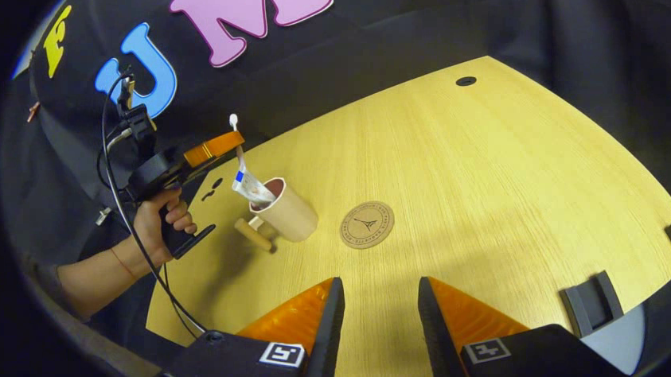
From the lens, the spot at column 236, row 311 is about 37 centimetres away.
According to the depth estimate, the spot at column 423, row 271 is 27 centimetres from the camera.
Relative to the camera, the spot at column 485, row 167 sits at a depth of 32 centimetres.
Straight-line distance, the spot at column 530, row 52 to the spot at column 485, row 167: 56 centimetres.
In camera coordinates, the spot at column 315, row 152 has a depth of 61 centimetres.
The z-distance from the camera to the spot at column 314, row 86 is 67 centimetres.
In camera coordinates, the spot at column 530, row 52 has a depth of 48 centimetres.
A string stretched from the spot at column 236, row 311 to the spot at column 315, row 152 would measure 44 centimetres.
